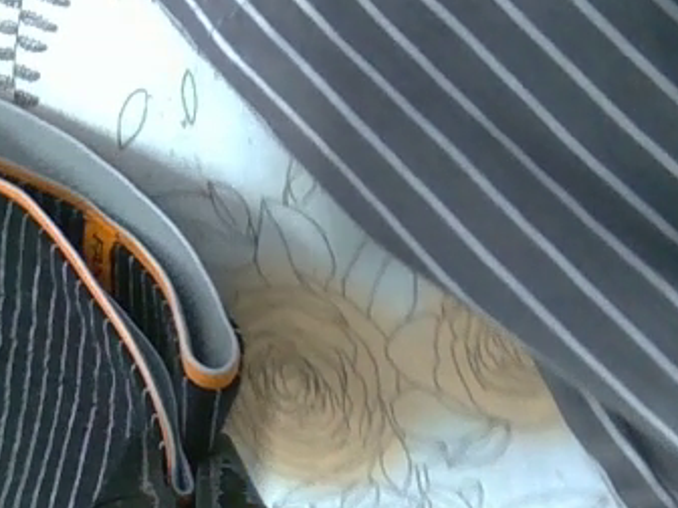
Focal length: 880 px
please estimate depth for the spot at x=279, y=214
A. 33 cm B. 7 cm C. 15 cm
C

The spot at x=279, y=214 and the spot at x=370, y=456: distance?
A. 5 cm B. 3 cm
A

What is the distance between the spot at x=23, y=202 and the spot at x=293, y=273, measured point to point?
A. 12 cm B. 24 cm C. 6 cm D. 3 cm
C

Is it the spot at x=370, y=456 or the spot at x=660, y=172 that's farther from the camera?
A. the spot at x=370, y=456 B. the spot at x=660, y=172
A

